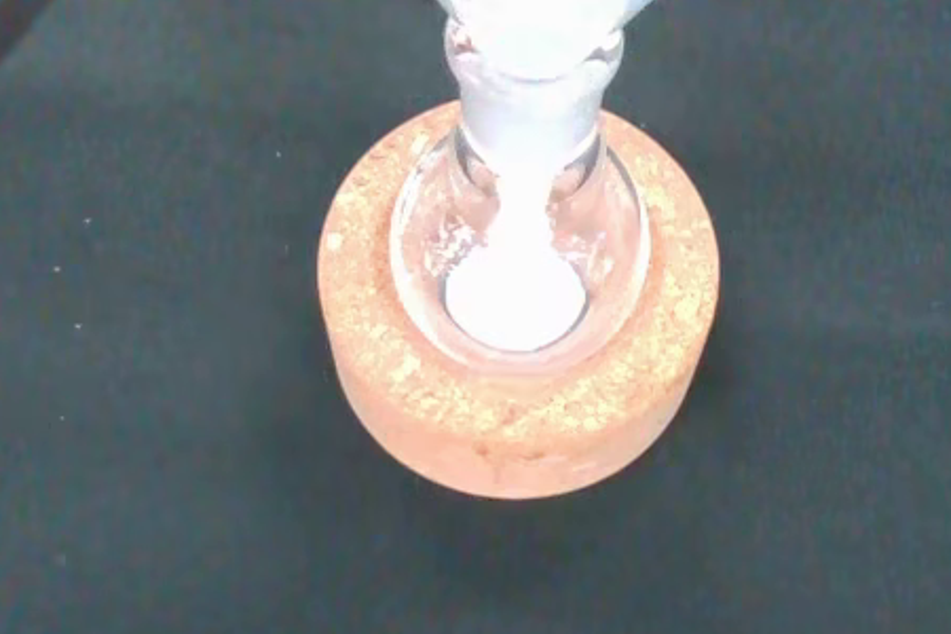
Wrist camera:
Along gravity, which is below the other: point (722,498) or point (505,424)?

point (722,498)

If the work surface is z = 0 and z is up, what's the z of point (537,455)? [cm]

2.2 centimeters

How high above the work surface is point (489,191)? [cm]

5.4 centimeters

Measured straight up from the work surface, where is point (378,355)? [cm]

2.8 centimeters

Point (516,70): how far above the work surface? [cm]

9.2 centimeters

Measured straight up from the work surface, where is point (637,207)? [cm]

3.4 centimeters

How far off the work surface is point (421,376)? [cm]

2.8 centimeters

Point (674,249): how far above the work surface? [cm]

2.8 centimeters

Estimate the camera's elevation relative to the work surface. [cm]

24.8 centimeters

